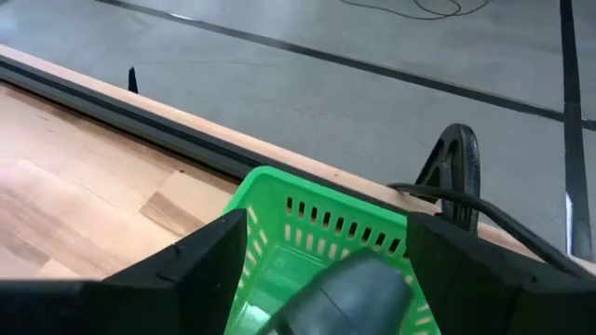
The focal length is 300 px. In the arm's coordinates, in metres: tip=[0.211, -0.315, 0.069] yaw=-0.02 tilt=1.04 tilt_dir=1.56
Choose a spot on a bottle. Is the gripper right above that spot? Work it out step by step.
Bottle: pixel (348, 293)
Spot straight below the gripper: (322, 268)
Error right in the image ≈ 0.010 m
Error up in the image ≈ -0.014 m
Image right, in the arm's axes = (cos(yaw), sin(yaw)) = (cos(-0.02), sin(-0.02)) = (1.000, -0.020)
Image up, in the arm's axes = (-sin(yaw), cos(yaw)) = (0.020, 1.000)
Move = error right × image right + error up × image up = 0.010 × (1.000, -0.020) + (-0.014) × (0.020, 1.000) = (0.010, -0.014) m
Goal = tip + move = (0.211, -0.315) + (0.010, -0.014) = (0.221, -0.329) m
Distance to move = √(0.010² + (-0.014)²) = 0.017 m
Lined up (within 0.02 m)? 0.017 < 0.02, so yes
